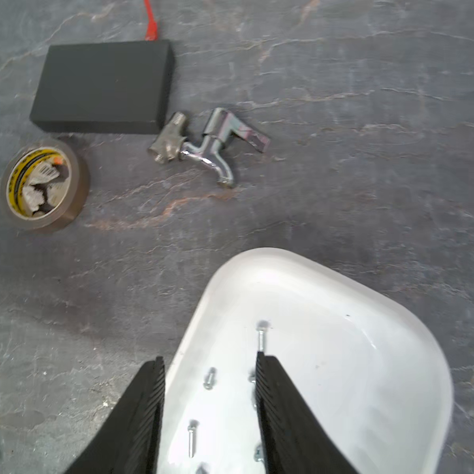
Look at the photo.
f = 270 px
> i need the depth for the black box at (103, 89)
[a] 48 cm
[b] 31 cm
b
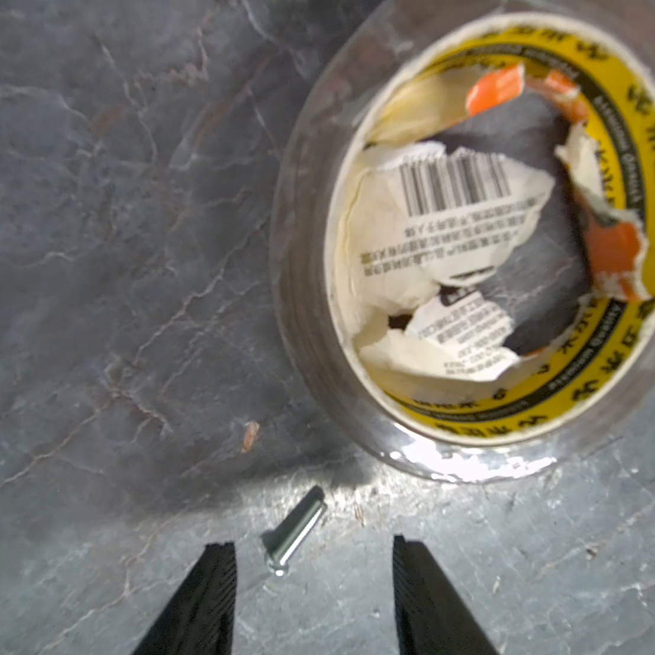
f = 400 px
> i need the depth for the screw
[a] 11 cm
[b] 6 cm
a
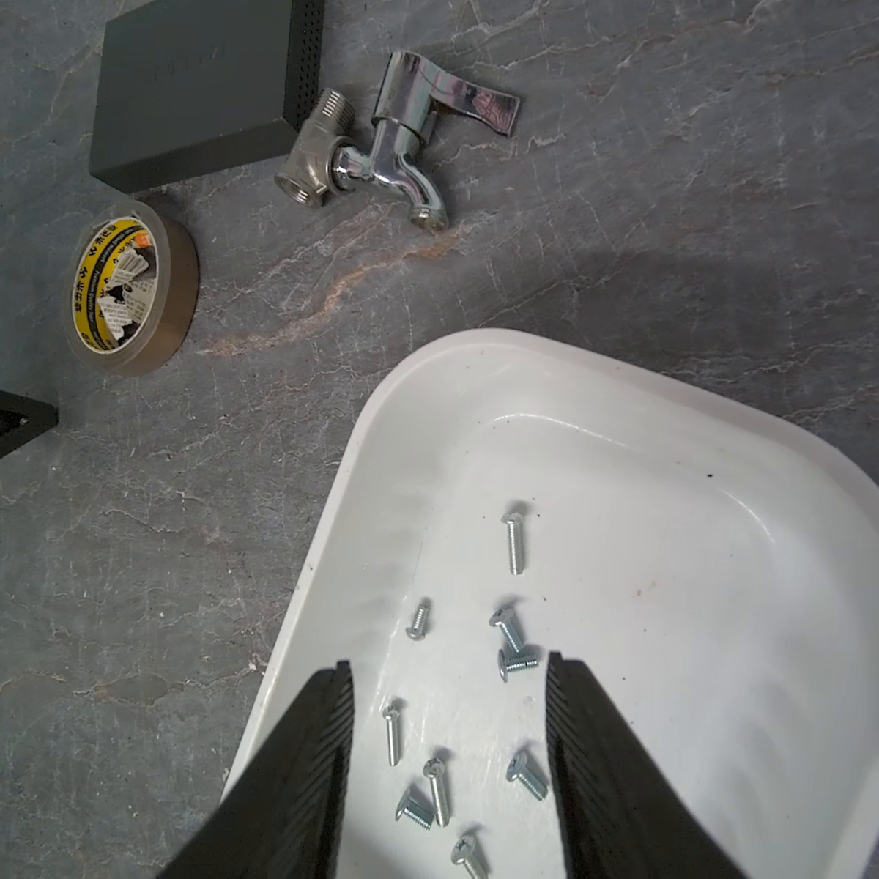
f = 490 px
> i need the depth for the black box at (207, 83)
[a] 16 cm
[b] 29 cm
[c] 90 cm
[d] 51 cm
b
